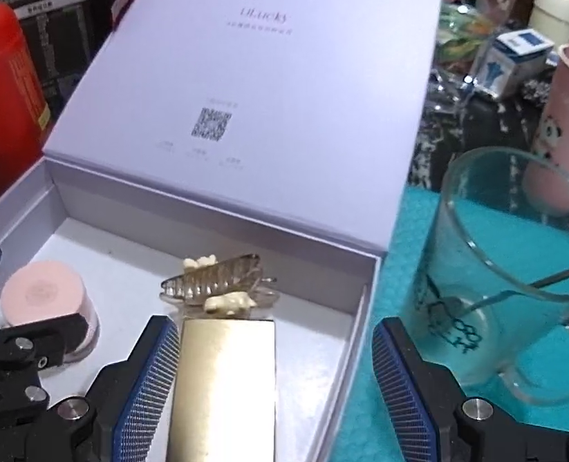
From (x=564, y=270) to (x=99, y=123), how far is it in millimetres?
268

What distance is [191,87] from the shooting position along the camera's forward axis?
0.240 meters

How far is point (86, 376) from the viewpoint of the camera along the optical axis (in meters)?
0.205

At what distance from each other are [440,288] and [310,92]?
128 millimetres

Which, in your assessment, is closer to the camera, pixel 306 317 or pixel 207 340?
pixel 207 340

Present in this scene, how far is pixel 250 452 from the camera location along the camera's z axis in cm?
15.2

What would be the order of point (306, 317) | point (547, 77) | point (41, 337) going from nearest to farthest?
1. point (41, 337)
2. point (306, 317)
3. point (547, 77)

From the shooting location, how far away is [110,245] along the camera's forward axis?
26.5cm

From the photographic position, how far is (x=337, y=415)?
0.516ft

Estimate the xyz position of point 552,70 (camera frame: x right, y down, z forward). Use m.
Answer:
(0.369, -0.214, 0.469)

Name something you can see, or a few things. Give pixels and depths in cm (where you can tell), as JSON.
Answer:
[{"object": "open lilac gift box", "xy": [354, 328]}, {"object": "gold rectangular case", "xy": [226, 404], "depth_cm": 16.6}, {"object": "round pink compact", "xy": [48, 298], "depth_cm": 19.6}]

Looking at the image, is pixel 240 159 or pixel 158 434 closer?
pixel 158 434

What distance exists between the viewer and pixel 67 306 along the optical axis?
0.643ft

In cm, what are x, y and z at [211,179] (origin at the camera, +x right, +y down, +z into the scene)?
(-3.9, -2.7, 22.1)

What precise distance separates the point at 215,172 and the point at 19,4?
0.225 m

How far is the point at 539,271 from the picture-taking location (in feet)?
0.629

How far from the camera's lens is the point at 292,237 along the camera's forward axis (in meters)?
0.213

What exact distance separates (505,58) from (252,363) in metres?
0.426
